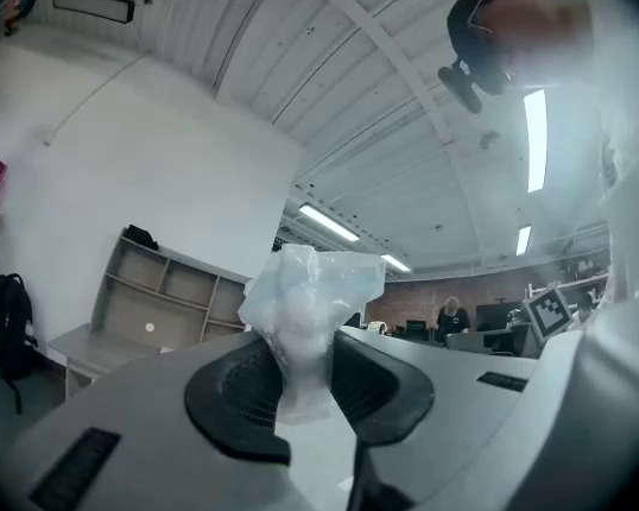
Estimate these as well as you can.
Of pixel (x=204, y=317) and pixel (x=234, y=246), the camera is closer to pixel (x=204, y=317).
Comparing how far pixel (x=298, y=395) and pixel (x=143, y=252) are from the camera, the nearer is pixel (x=298, y=395).
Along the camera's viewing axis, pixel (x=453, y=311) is 85.5 inches out.
